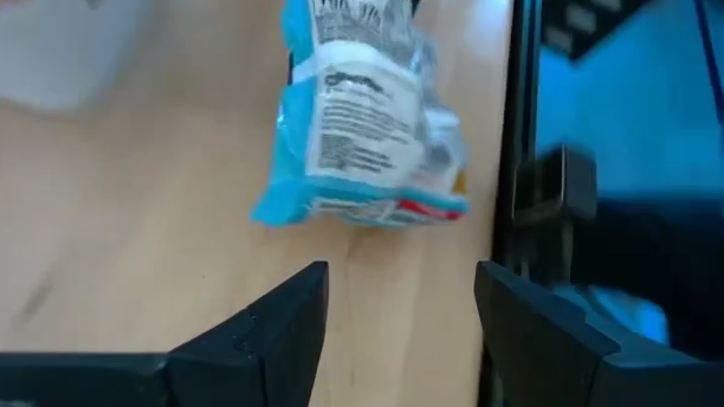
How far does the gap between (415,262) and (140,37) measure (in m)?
0.221

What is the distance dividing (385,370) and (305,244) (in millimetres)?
86

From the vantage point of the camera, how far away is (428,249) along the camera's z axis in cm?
25.0

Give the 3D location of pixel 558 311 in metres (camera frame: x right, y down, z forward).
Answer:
(0.038, 0.021, 0.073)

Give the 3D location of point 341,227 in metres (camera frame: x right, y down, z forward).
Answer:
(-0.013, 0.015, 0.236)

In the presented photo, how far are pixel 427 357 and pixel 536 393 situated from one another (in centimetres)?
16.3

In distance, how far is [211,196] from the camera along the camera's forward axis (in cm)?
21.8

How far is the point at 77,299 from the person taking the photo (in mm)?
182

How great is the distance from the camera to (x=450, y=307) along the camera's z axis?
0.796 ft

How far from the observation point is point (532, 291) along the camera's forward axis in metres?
0.083

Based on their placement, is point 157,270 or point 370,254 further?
point 370,254

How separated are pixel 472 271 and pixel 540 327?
7.44 inches

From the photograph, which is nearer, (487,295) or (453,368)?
(487,295)

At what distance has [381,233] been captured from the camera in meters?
0.243

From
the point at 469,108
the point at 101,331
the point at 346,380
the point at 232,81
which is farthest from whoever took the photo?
the point at 469,108

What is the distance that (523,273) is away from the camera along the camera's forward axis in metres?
0.241

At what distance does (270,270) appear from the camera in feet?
0.706
